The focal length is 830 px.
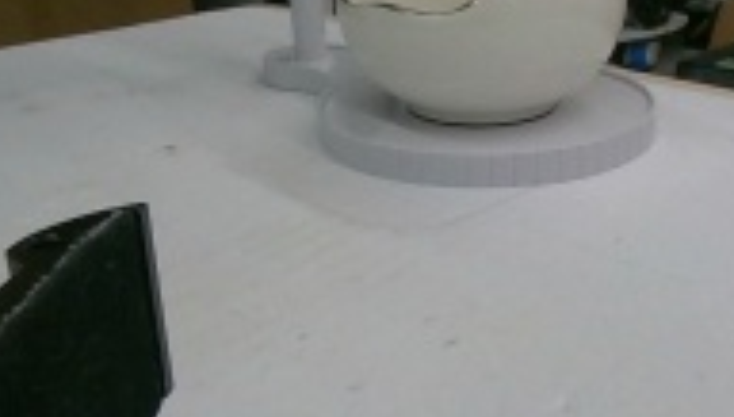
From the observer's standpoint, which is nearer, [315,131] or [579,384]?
[579,384]

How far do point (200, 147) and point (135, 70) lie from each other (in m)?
0.17

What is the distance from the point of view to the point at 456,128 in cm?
37.7

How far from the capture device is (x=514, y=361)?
0.751 feet

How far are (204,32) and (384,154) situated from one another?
1.180ft

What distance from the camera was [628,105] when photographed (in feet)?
1.27

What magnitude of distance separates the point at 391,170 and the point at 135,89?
22.8 centimetres

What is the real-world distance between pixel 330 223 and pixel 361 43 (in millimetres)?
93

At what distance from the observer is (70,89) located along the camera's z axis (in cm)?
53.0

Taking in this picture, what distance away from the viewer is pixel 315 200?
345 mm

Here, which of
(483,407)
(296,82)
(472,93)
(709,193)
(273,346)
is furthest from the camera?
(296,82)

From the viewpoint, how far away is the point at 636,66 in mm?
3107

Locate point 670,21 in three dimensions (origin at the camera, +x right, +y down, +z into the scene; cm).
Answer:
(123.4, -76.1, 323.7)

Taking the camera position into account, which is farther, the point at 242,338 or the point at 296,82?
the point at 296,82

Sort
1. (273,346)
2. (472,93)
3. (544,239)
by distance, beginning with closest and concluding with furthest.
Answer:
(273,346) < (544,239) < (472,93)

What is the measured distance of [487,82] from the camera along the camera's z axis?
0.35 metres

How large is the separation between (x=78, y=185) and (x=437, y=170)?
0.16 m

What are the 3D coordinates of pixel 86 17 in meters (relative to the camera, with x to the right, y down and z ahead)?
(-0.643, -0.445, 2.018)

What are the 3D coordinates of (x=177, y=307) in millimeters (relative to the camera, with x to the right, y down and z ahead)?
(-59, 31, 272)

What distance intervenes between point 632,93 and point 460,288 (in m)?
0.19

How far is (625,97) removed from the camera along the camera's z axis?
0.40 meters

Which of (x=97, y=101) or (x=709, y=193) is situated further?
(x=97, y=101)

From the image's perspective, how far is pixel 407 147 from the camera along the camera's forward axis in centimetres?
35.5
